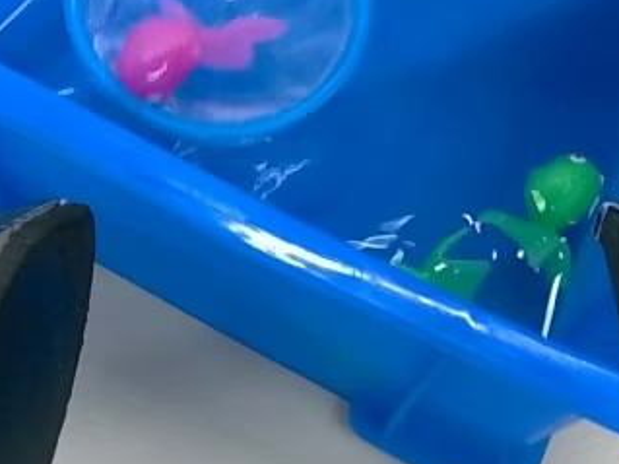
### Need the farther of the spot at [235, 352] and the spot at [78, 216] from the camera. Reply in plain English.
Checking the spot at [235, 352] against the spot at [78, 216], the farther from the camera turns out to be the spot at [235, 352].

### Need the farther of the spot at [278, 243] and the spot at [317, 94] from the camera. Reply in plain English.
Checking the spot at [278, 243] against the spot at [317, 94], the farther from the camera turns out to be the spot at [317, 94].

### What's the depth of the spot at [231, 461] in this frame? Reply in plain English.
Measured from the camera, the spot at [231, 461] is 17.8 centimeters away.

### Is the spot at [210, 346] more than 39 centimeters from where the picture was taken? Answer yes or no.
no

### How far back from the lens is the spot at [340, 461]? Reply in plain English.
Measured from the camera, the spot at [340, 461] is 18.1 centimeters away.

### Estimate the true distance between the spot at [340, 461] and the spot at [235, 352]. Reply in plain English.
The segment joining the spot at [340, 461] and the spot at [235, 352] has a length of 3.7 centimeters.

